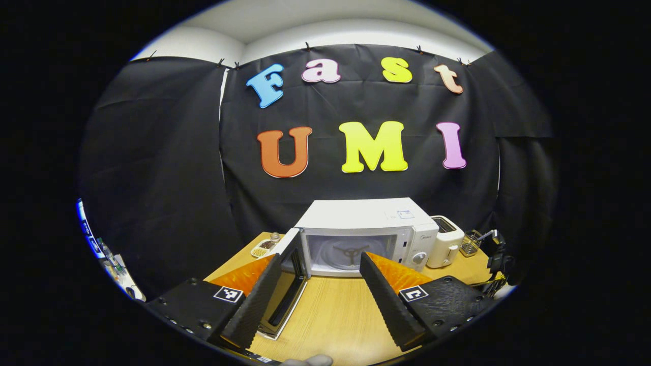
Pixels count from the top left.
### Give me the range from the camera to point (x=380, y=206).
Somewhere near 51.7 cm.

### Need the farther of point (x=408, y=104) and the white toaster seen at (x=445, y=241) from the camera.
Farther: point (x=408, y=104)

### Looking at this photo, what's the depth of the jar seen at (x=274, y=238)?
41.7 cm, roughly.

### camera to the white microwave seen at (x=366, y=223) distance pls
It's 40.0 cm away.

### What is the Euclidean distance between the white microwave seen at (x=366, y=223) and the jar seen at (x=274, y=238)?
Roughly 25.3 cm.

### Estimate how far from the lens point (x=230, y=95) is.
Depth: 73.9 cm.

